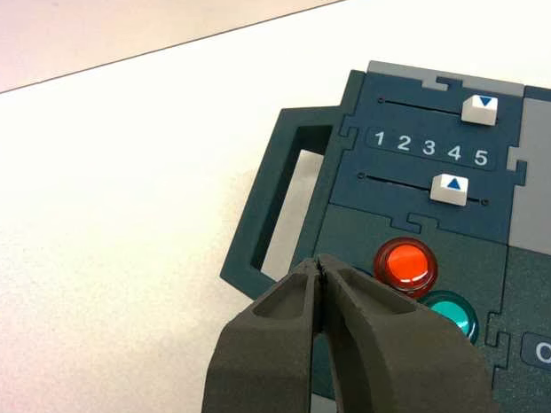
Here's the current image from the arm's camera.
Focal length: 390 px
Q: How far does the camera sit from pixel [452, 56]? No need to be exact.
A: 36cm.
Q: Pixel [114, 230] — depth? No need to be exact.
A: 34cm.
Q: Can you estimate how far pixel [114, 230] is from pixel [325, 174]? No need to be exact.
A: 20cm.
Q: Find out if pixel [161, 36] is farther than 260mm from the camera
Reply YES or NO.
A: YES.
